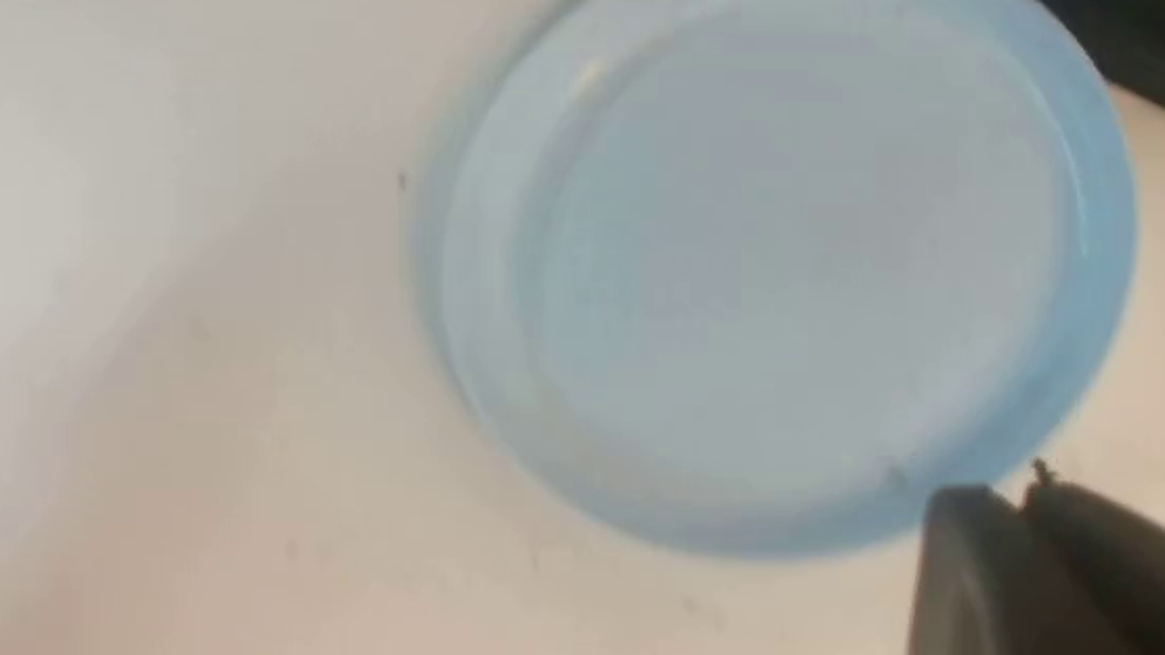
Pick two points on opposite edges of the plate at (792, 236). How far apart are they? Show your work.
True size ≈ 19.7 cm
Edges: (559, 11), (1015, 467)
Size in the image = √((1015 - 559)² + (467 - 11)²) = 645 px
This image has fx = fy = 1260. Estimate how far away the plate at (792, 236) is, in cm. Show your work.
Distance from the camera = focal length × true size / size in the image = 1260 × 19.7 / 645 = 38.5 cm
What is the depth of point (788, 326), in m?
0.361
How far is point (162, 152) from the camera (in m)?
0.457
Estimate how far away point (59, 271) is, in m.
0.461
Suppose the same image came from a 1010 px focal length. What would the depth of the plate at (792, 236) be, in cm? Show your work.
Distance from the camera = focal length × true size / size in the image = 1010 × 19.7 / 645 = 30.8 cm
